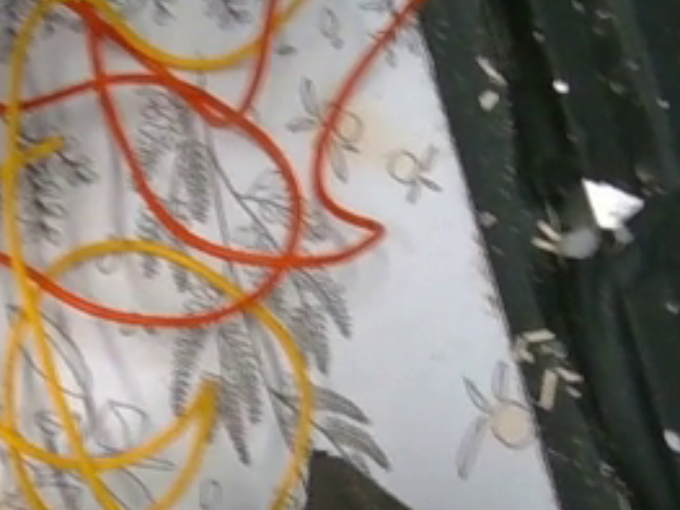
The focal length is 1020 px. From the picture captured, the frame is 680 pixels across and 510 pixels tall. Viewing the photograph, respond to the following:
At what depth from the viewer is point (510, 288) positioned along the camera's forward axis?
0.682 ft

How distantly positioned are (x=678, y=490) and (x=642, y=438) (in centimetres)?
1.2

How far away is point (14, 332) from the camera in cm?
17.7

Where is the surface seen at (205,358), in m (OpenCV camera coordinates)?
(-0.025, 0.019, 0.185)

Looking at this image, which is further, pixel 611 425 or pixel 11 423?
pixel 611 425

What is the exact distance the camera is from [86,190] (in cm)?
18.4

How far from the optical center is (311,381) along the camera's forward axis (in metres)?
0.188

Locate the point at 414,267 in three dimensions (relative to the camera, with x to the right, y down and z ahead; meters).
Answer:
(0.013, 0.003, 0.196)

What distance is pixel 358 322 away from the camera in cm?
19.2

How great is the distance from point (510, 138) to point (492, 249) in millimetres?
22

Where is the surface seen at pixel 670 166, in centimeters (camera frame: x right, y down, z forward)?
(6.3, -1.6, 21.4)

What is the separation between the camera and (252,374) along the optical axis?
0.186 meters

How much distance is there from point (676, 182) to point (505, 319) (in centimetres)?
4.2

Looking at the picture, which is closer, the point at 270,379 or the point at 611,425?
the point at 270,379

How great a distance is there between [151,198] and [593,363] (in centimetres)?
9.2

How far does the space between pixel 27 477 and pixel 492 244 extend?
0.328ft

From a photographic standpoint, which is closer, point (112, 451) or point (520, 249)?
point (112, 451)

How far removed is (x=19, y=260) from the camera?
0.176 m

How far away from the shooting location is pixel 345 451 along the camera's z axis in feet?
0.617

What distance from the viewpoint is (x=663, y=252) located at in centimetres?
21.2
